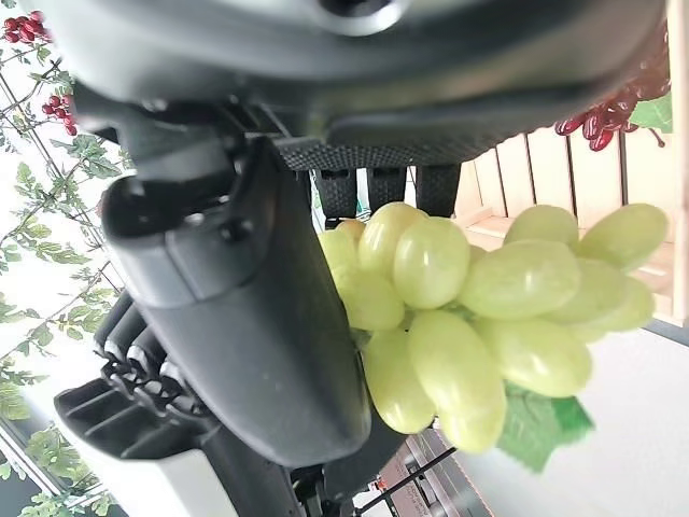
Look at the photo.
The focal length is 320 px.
more distant of the surface at (294, 249) / the surface at (110, 435)	The surface at (110, 435).
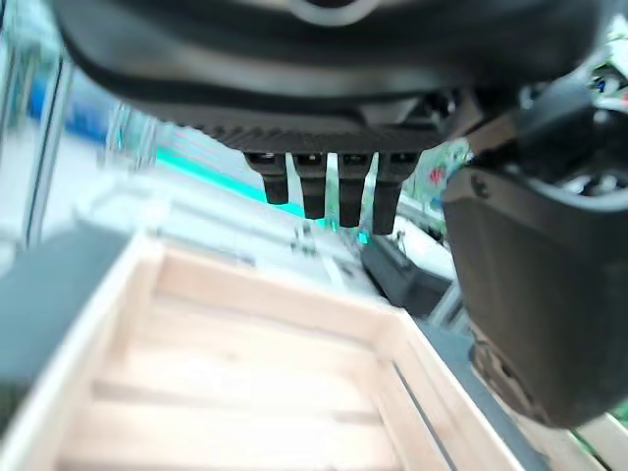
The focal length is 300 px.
more distant of the surface at (404, 322) / the surface at (75, 392)	The surface at (404, 322).
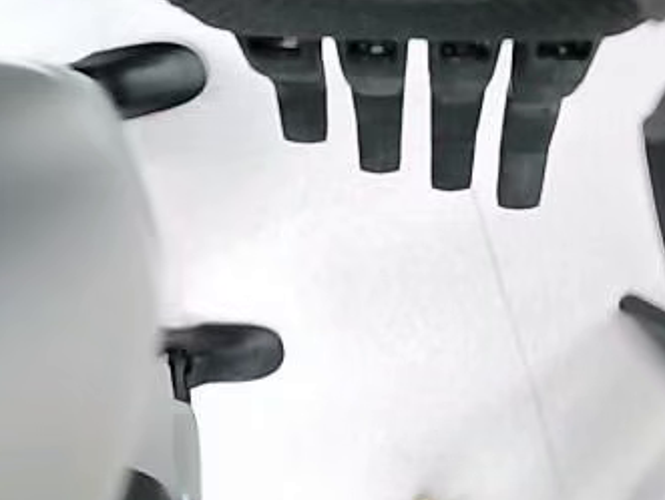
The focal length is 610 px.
more distant of the surface at (493, 366) / the surface at (264, 13)	The surface at (493, 366).
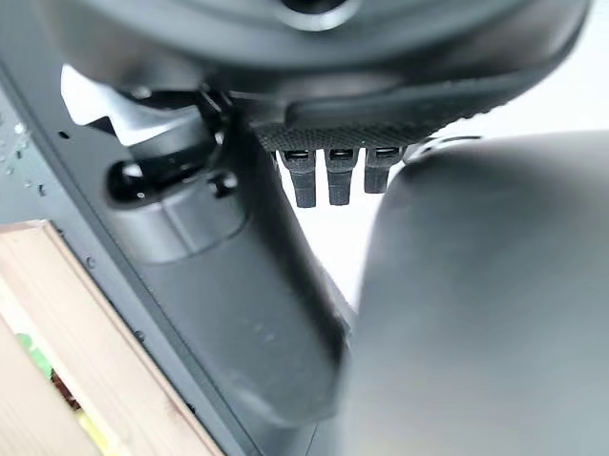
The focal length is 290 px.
more distant of the surface at (94, 323) / the surface at (241, 249)	The surface at (94, 323).
